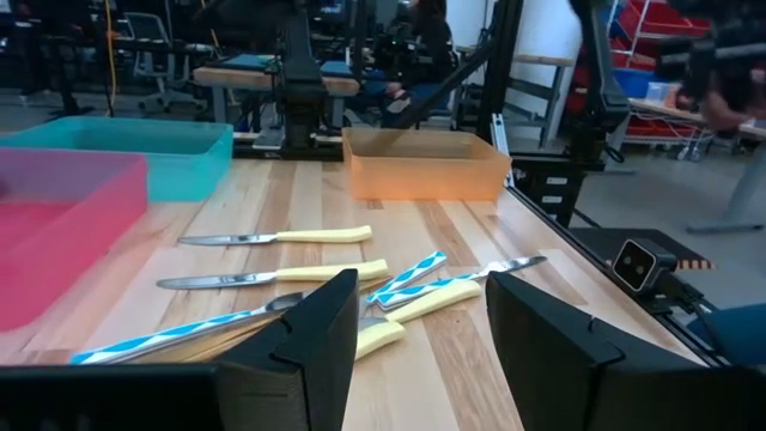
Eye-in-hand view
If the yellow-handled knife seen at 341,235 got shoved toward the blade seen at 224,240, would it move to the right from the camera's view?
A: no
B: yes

A

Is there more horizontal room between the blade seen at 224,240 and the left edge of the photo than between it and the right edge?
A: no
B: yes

A

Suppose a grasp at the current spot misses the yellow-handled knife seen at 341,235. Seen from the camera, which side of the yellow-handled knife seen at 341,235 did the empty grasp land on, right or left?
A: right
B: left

A

